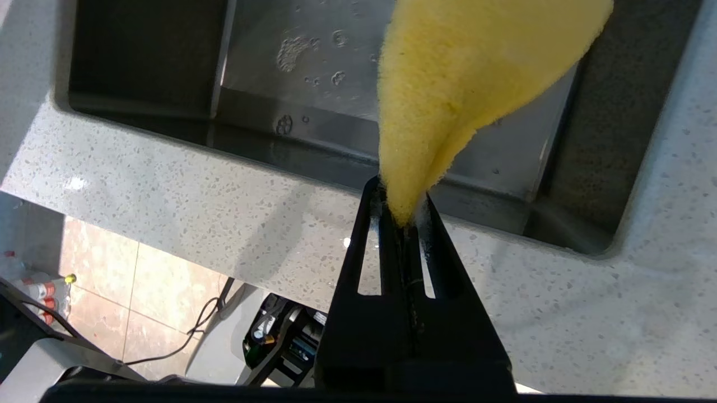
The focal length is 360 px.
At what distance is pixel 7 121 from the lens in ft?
1.207

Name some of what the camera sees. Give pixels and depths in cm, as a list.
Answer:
- sponge (465, 84): 9.2 cm

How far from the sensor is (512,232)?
26.2 cm

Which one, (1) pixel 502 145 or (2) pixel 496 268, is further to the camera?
(1) pixel 502 145

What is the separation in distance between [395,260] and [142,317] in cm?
180.2

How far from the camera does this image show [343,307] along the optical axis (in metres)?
0.079

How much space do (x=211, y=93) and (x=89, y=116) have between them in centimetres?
20.4

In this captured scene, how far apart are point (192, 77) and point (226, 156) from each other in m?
0.258

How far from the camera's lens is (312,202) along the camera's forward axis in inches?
11.24

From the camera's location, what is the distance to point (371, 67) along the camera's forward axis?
0.481 meters

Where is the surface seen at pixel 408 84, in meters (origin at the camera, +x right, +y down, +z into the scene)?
(0.012, -0.031, 0.093)

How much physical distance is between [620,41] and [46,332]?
671 mm

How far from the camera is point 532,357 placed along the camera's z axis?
0.253 meters

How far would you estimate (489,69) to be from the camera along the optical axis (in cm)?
9.3

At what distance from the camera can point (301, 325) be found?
3.479 feet

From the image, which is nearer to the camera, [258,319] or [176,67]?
[176,67]

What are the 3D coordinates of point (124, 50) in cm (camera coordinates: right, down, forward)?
(-26.3, -17.0, 39.6)

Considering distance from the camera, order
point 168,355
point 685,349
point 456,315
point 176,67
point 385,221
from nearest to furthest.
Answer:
point 456,315
point 385,221
point 685,349
point 176,67
point 168,355
